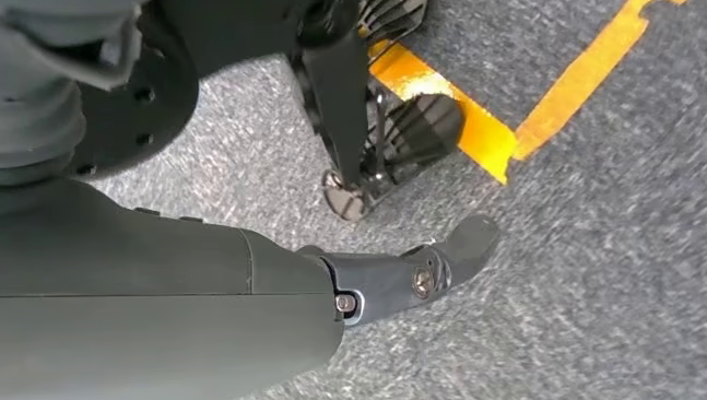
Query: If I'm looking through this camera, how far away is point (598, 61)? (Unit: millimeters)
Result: 531 millimeters, roughly.
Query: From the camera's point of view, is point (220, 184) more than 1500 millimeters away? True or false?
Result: false
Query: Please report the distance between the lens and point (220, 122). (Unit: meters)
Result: Approximately 0.84 meters.
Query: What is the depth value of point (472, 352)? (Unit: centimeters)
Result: About 59 centimeters from the camera.
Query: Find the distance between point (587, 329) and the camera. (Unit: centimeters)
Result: 53 centimeters.
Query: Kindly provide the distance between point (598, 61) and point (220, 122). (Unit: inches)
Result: Roughly 23 inches in a straight line.
